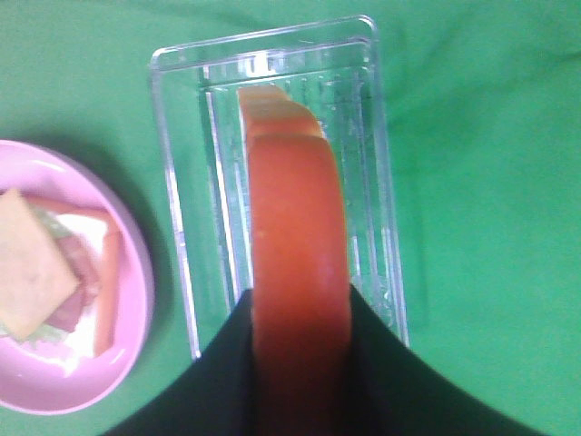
Q: Tell me how far into the scene pixel column 525, row 119 sits, measured from the camera. Give it in mm. Just the number.
A: 272
Q: Distance of pixel column 51, row 55 relative to pixel column 291, row 336 in mm? Just the number.
A: 337
Q: distance from pixel column 238, row 256 to pixel column 525, row 119 in mm? Just the number.
A: 204
Q: What's the z-distance of pixel column 51, row 55 from the camera in mm? Just the number.
A: 336
